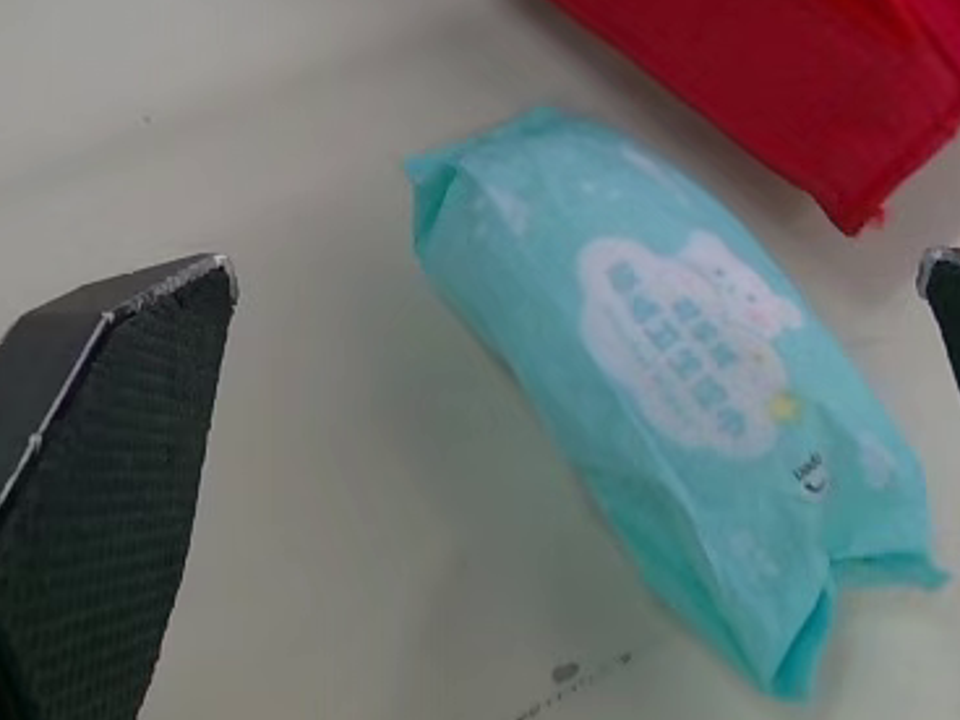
Does a 2 centimeters opening suffice to grasp the wipes across its width? (Y/N)
=> N
What size is the wipes along its longest edge (centimetres)? Leave out the unit.
=> 9.2
